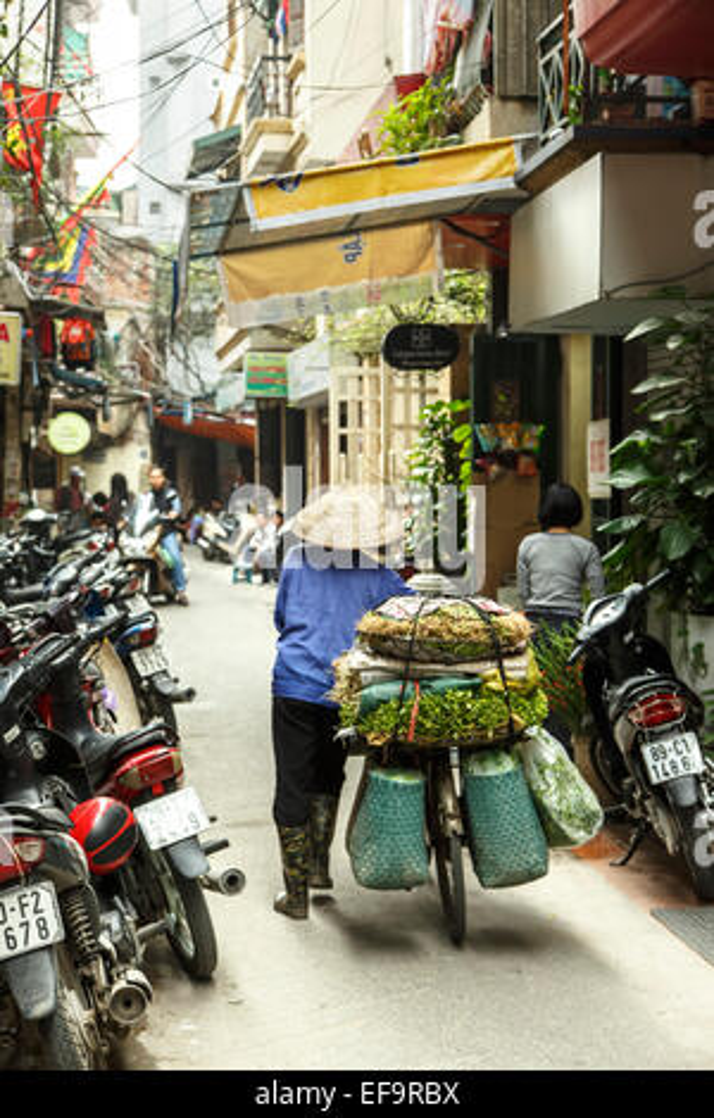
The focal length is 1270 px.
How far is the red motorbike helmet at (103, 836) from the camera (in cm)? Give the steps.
Edge pixels: (86, 799), (120, 868)
Physical span ≈ 25.6 cm
Span in pixels = √((120 - 86)² + (868 - 799)²) = 77 px
Distance from the camera = focal length × physical span / span in pixels = 1270 × 25.6 / 77 = 422.2 cm
